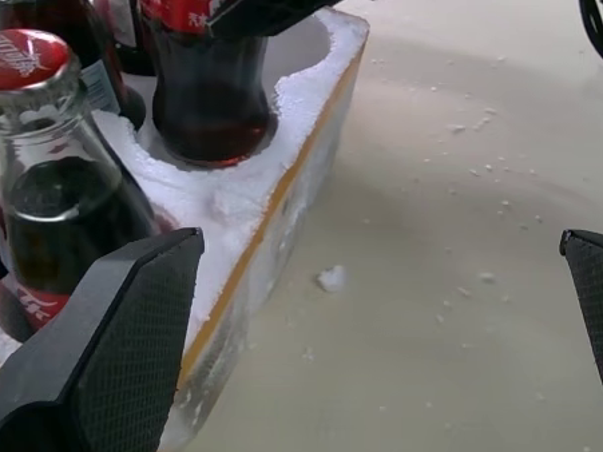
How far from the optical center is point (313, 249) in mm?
303

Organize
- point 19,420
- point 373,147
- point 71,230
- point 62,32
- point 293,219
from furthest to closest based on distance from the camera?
1. point 373,147
2. point 293,219
3. point 62,32
4. point 71,230
5. point 19,420

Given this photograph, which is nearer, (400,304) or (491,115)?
(400,304)

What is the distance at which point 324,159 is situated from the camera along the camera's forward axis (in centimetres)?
29.5

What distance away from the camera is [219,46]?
194mm

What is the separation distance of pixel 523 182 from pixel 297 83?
7.44 inches

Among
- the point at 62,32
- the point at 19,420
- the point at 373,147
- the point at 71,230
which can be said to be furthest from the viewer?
the point at 373,147

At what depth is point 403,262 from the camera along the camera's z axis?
30.3 cm

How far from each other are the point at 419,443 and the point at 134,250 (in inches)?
7.88

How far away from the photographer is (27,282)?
0.512ft

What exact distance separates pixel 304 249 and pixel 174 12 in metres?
0.153

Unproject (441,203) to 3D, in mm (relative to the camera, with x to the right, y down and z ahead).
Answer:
(90, -14, 334)

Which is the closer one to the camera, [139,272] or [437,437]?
[139,272]

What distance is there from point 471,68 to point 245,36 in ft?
0.974

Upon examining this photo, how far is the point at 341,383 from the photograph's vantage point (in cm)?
25.6

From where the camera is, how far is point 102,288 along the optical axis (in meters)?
0.074

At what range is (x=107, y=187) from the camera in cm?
15.0

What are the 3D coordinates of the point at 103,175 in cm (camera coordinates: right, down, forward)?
(-5.5, -1.4, 14.9)

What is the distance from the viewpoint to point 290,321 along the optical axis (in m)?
0.274

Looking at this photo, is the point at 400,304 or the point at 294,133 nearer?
the point at 294,133

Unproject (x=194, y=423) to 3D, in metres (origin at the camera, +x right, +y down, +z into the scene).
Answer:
(-0.045, 0.084, 0.230)

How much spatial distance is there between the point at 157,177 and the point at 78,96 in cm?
8.4
